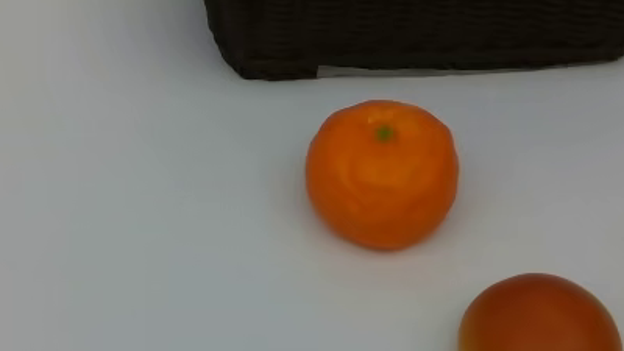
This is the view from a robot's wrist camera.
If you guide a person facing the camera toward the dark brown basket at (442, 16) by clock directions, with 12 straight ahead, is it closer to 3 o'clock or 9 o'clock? 9 o'clock
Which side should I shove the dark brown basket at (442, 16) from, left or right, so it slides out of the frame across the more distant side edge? right
